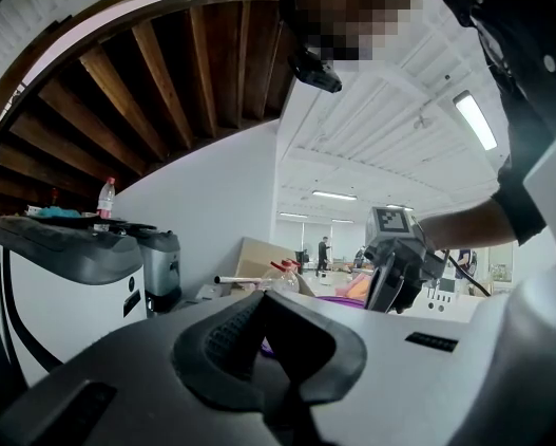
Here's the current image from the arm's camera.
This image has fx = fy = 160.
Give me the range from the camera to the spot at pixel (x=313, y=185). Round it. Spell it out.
Three hundred seventy-nine centimetres
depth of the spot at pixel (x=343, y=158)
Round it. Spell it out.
Two hundred fifty-five centimetres
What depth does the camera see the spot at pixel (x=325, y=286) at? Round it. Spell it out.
Four hundred seventy-nine centimetres
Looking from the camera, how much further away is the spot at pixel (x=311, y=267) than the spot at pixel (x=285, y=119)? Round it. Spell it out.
Four hundred sixty-seven centimetres
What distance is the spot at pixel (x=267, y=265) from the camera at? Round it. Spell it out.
One hundred thirty-six centimetres
